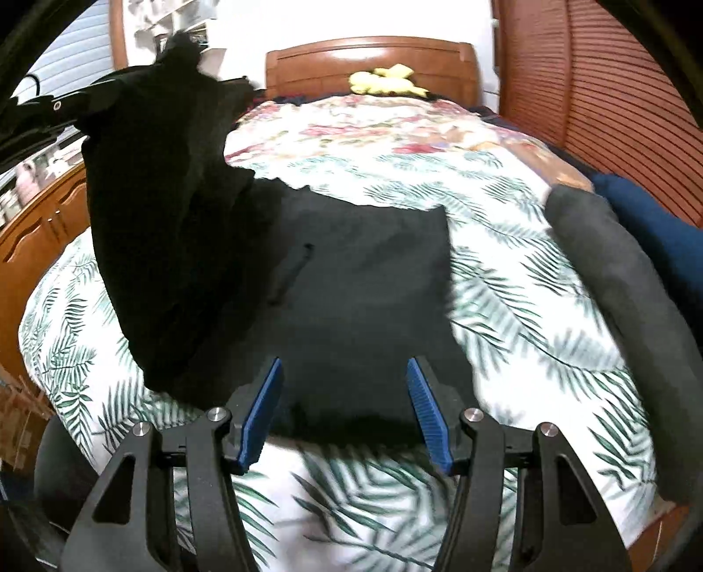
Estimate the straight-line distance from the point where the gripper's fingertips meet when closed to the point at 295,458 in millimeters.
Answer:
67

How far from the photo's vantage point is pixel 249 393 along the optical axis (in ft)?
0.287

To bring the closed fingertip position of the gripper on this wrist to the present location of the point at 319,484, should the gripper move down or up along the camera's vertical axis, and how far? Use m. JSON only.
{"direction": "down", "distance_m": 0.070}

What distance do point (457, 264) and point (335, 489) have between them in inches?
9.22

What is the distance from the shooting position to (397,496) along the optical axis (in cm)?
11.8

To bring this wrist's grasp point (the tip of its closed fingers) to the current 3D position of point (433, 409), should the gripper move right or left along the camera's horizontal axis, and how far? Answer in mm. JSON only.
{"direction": "right", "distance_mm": 28}

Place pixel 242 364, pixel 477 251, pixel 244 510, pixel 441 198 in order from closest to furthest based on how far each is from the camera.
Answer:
pixel 244 510, pixel 242 364, pixel 477 251, pixel 441 198

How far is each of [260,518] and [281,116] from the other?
155.5 centimetres

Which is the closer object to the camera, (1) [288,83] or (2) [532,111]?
(2) [532,111]

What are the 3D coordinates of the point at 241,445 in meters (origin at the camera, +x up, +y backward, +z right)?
(-0.042, -0.065, -0.029)

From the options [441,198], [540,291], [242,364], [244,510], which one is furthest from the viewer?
[441,198]

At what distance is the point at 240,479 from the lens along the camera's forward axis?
0.419ft

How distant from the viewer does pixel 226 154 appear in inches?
29.90

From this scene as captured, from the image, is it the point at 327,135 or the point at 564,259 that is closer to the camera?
the point at 564,259

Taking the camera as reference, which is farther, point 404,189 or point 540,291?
point 404,189

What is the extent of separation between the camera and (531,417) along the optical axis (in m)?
0.137

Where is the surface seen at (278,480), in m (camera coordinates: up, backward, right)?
(-0.107, -0.129, -0.039)

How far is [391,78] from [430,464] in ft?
5.695

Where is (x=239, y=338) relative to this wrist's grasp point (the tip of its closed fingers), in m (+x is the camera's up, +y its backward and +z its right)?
(0.006, -0.060, -0.080)

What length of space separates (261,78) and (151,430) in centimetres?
207.2

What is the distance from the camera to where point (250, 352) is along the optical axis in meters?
0.180

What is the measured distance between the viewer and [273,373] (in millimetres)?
102

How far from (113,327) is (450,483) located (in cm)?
35.7

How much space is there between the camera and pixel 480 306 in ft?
0.723

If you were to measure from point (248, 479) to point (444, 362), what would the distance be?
14.8cm

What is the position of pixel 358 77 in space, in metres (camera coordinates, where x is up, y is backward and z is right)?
(1.272, -1.192, 0.079)

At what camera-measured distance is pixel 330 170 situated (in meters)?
0.495
